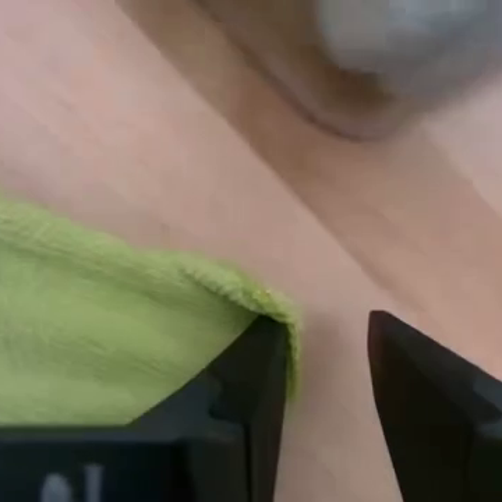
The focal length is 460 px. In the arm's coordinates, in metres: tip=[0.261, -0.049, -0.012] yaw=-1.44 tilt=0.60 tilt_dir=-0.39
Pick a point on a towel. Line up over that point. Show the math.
Towel: at (25, 322)
Spot straight below the gripper: (319, 328)
Gap right in the image ≈ -0.068 m
Gap up in the image ≈ 0.001 m
Image right, in the arm's axes = (cos(yaw), sin(yaw)) = (cos(-1.44), sin(-1.44)) = (0.130, -0.991)
Image up, in the arm's axes = (-sin(yaw), cos(yaw)) = (0.991, 0.130)
Move = gap right * image right + gap up * image up = -0.068 * (0.130, -0.991) + 0.001 * (0.991, 0.130) = (-0.008, 0.068) m
New position = tip + move = (0.261, -0.049) + (-0.008, 0.068) = (0.253, 0.019) m
Distance to move = sqrt((-0.008)^2 + 0.068^2) = 0.068 m
Lined up before moving (within 0.02 m)? 0.068 >= 0.02, so no
